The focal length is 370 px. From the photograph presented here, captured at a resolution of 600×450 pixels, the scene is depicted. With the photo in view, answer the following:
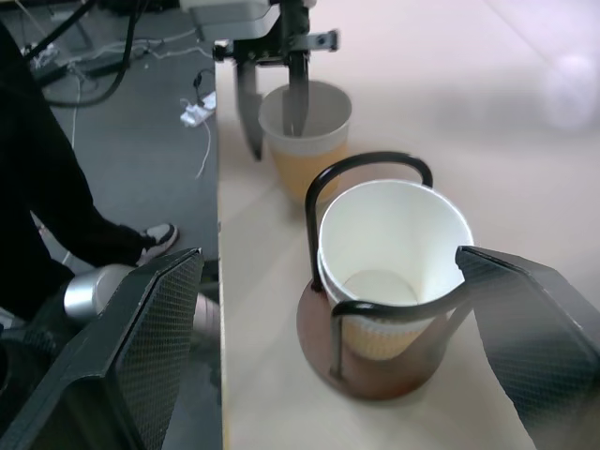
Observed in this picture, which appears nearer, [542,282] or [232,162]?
[542,282]

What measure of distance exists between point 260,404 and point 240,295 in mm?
81

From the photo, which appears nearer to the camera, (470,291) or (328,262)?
(470,291)

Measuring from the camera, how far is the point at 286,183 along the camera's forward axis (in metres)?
0.31

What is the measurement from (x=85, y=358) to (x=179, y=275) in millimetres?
30

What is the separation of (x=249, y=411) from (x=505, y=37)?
0.55 meters

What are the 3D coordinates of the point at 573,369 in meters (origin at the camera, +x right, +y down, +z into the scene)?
(0.046, 0.024, 0.061)

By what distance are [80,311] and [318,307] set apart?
0.29 metres

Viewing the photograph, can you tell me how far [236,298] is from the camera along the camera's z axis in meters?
0.29

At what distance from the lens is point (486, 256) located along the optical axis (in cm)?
9.0

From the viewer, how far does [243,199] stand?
0.35 meters

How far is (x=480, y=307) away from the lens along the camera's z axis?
9.0cm

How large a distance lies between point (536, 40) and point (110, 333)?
23.60 inches

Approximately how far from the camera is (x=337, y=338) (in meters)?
0.20

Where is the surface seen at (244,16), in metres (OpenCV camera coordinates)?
(-0.029, -0.121, 0.211)

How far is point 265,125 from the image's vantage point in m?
0.28

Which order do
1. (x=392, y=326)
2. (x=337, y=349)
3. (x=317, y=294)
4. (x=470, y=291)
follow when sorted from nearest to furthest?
(x=470, y=291), (x=392, y=326), (x=337, y=349), (x=317, y=294)

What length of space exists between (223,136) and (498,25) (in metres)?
0.41

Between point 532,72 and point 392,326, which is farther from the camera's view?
point 532,72

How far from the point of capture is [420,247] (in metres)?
0.21

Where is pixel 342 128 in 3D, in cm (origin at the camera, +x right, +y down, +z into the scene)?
(3.4, -7.0, 26.2)

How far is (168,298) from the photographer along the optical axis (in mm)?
78

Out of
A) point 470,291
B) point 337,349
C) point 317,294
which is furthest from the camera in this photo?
point 317,294
